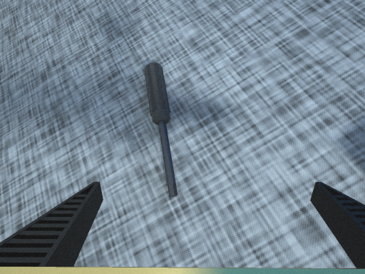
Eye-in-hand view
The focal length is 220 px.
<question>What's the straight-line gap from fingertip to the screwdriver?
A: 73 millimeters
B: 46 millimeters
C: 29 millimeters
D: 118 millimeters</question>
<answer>D</answer>
